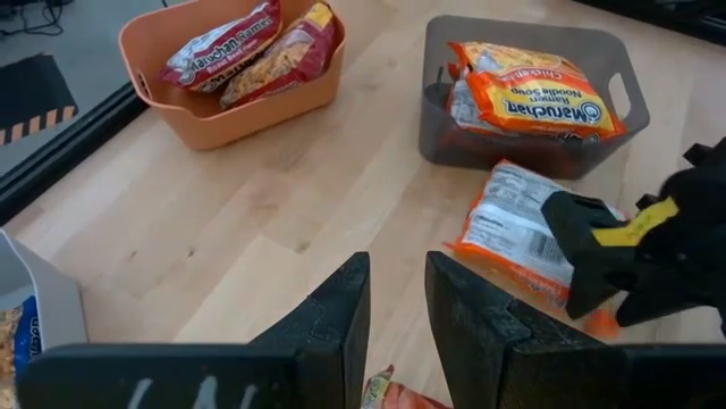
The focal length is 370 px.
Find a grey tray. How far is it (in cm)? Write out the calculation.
Position in the image: (452, 147)
Edges: (422, 89), (646, 111)
Apparent span = sqrt((646 - 422)^2 + (111 - 89)^2) = 225 px
Real span ≈ 20.1 cm
Distance from the camera = focal length * real span / apparent span = 370 * 20.1 / 225 = 33.1 cm
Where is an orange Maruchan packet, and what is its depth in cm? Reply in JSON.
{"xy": [533, 92], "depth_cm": 32.4}
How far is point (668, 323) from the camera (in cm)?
30.0
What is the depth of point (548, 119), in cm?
31.4
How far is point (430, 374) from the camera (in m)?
0.28
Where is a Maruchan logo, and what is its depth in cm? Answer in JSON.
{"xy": [585, 114], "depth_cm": 32.3}
